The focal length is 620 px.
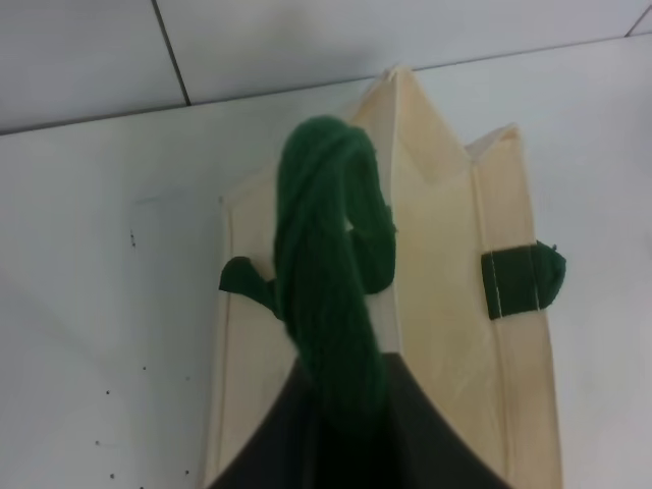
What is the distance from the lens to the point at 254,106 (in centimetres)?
47.0

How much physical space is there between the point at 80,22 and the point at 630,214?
39.8cm

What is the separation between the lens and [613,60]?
500 millimetres

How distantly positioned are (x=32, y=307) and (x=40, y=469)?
4.19 inches

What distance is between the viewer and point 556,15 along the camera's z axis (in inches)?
18.10

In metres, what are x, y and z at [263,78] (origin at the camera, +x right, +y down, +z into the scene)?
(-0.051, -0.126, 0.461)

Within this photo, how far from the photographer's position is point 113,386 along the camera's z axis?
416mm

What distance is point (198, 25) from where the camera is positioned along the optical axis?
38.7cm

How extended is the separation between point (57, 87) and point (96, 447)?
241 mm

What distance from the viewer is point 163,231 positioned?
0.444 metres

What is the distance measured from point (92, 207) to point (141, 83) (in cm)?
9.5

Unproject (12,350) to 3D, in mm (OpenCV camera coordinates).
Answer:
(-214, 69, 419)

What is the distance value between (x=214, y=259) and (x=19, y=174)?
0.154 m

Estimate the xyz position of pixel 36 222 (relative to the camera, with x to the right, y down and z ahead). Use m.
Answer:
(-0.209, -0.018, 0.442)

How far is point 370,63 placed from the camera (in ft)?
1.542

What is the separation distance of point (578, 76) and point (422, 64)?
12.5 cm

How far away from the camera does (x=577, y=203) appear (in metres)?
0.469

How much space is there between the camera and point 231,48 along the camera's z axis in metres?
0.417
